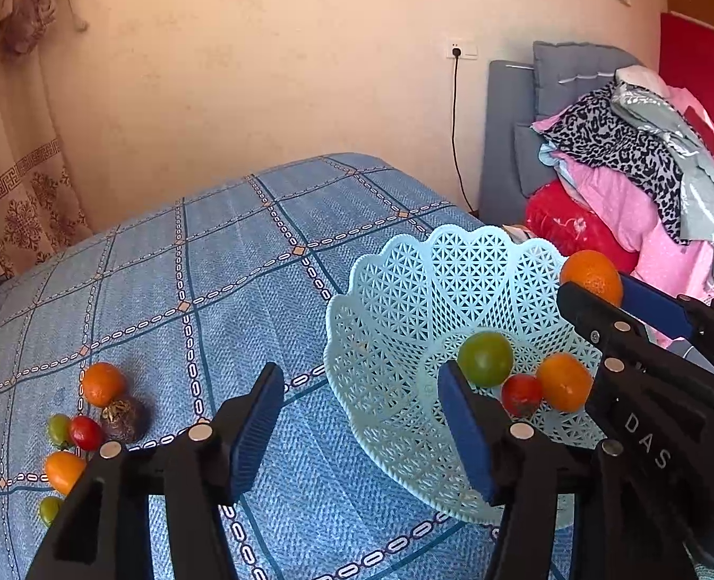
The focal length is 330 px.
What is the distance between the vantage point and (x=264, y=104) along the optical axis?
3.060ft

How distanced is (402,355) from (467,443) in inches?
5.35

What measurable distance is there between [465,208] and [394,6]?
1.05 m

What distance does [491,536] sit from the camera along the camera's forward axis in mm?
130

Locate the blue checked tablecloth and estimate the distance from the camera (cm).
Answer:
(205, 263), 32.6 cm

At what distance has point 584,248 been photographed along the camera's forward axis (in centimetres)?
102.8

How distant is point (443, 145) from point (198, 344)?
1360mm

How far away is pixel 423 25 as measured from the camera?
92.9 cm

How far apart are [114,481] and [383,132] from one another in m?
1.31

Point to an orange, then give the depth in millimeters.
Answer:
(565, 382), 161 millimeters

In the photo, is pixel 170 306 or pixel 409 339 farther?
pixel 170 306

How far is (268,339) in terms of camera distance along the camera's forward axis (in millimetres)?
249

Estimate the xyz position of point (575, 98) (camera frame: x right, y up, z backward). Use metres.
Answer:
(0.997, 0.872, -1.051)

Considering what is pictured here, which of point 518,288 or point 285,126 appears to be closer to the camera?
point 518,288

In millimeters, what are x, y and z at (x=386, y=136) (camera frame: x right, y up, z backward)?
(114, 606, -1184)

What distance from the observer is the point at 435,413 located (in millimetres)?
186

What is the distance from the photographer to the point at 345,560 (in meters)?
0.13

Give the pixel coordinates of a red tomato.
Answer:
[84,433]

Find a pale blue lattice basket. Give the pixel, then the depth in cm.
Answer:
(364, 300), 20.9 cm

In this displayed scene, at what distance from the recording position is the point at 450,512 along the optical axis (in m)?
0.09

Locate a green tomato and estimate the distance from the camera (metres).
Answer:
[485, 358], 0.180 metres

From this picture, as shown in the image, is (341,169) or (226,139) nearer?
(341,169)

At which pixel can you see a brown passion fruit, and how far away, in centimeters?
[123, 417], 17.7 centimeters
